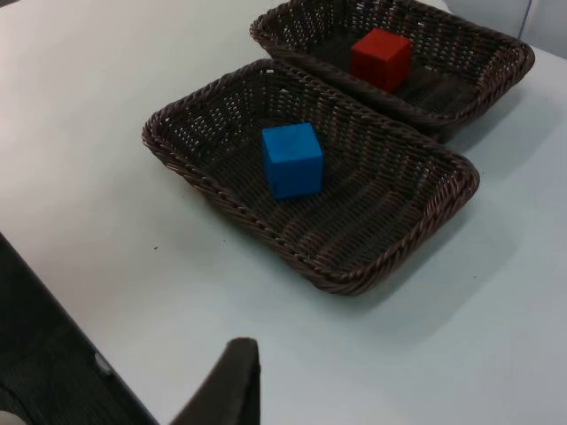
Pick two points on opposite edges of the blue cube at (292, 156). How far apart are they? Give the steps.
Real size ≈ 7.0 cm
Endpoints: (288, 125), (298, 196)
Apparent size = √((298 − 288)² + (196 − 125)²) = 72 px
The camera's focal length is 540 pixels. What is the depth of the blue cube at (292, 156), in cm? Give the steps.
Depth = focal length × real size ÷ apparent size = 540 × 7.0 ÷ 72 = 52.5 cm
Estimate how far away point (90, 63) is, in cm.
72.6
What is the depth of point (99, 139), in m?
0.62
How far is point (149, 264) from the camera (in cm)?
49.9
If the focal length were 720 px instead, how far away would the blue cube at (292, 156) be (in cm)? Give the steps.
Depth = focal length × real size ÷ apparent size = 720 × 7.0 ÷ 72 = 70.0 cm
